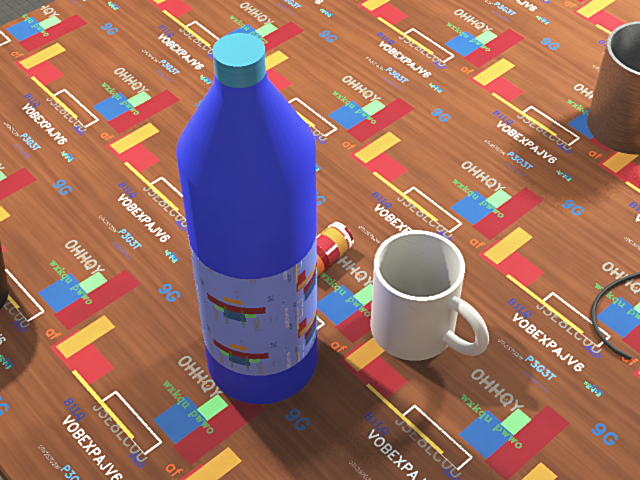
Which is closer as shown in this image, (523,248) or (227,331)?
(227,331)

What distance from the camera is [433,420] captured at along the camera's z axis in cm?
79.3

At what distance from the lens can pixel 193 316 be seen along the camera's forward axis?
85.7cm

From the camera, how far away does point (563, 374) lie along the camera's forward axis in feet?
2.690

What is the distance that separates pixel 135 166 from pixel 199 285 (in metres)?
0.280

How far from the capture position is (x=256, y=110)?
0.608 metres

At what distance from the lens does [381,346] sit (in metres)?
0.835

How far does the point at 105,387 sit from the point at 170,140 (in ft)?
0.915

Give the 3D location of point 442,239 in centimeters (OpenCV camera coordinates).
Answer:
(9.5, 0.0, 80.7)

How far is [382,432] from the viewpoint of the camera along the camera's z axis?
2.579 ft

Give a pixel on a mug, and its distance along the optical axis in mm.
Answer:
(421, 317), 785 mm

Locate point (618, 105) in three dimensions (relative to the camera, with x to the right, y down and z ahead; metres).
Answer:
(0.272, -0.123, 0.947)

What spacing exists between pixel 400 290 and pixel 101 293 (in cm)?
25.1

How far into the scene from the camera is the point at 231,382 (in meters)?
0.789

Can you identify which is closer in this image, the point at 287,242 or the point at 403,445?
the point at 287,242

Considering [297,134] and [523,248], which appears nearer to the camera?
[297,134]

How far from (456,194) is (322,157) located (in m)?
0.131

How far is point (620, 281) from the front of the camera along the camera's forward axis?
877 mm
